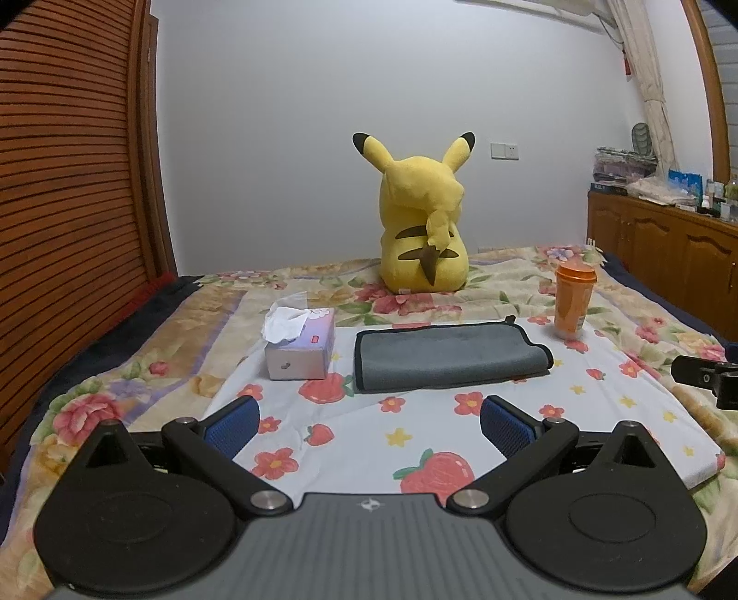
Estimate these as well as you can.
The camera sees pixel column 232, row 147 at a depth of 1.6 m.
The camera sees pixel column 193, row 150 at a depth of 1.6 m.
Pixel column 395, row 89 is at a depth of 1.5 m.
From the camera's viewpoint, the farther of pixel column 247, row 160 and pixel column 318, row 498 is pixel column 247, row 160.
The estimated depth of pixel column 219, row 117 from the camera is 1.5 m.
In this image, the depth of pixel column 486, row 173 is roughly 1.7 m.
